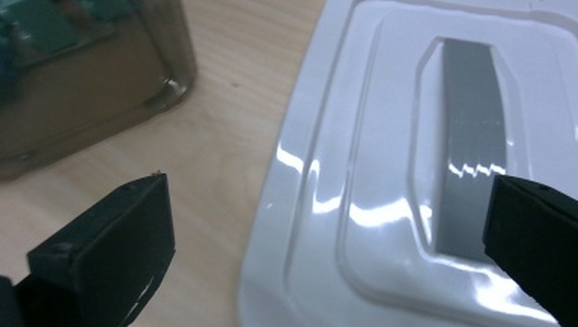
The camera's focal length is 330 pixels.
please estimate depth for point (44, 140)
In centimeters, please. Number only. 16.8
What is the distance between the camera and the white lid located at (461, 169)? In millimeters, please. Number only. 139
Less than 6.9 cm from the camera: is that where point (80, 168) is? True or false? False
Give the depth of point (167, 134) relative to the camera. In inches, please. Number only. 6.7
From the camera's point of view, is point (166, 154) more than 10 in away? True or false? False
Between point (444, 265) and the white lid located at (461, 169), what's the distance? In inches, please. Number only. 1.7
